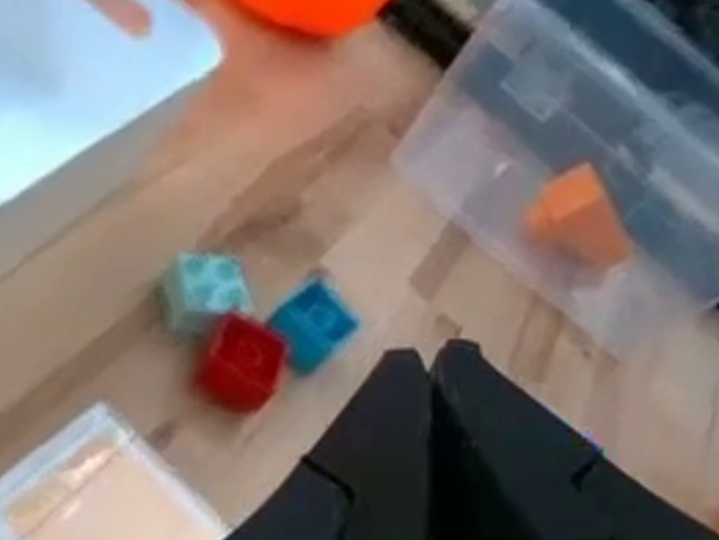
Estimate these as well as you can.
**Question:** camera distance: pixel (x=505, y=519) less than pixel (x=717, y=232)?
**Answer:** yep

**Question:** Tell me how much more distant pixel (x=712, y=139) is than pixel (x=114, y=422).
**Answer:** approx. 13.3 inches

**Question:** camera to pixel (x=342, y=263) distance pls
**Answer:** approx. 19.5 inches

**Question:** Say the depth of pixel (x=590, y=139).
**Answer:** approx. 20.6 inches

**Question:** How far is it from pixel (x=114, y=422) over to pixel (x=342, y=263)?
**Answer:** approx. 7.8 inches

**Question:** Depth estimate for pixel (x=276, y=161), please.
**Answer:** approx. 20.6 inches

